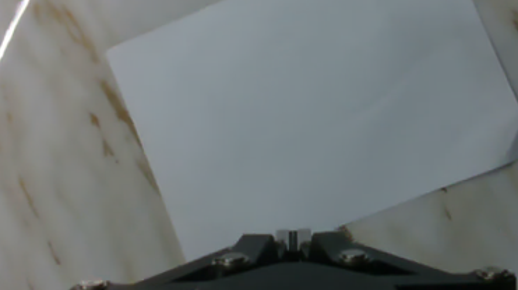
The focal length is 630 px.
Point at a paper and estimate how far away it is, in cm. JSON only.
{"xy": [320, 96], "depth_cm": 51.5}
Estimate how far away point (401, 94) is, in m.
0.507
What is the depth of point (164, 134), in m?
0.530
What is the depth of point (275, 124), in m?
0.519
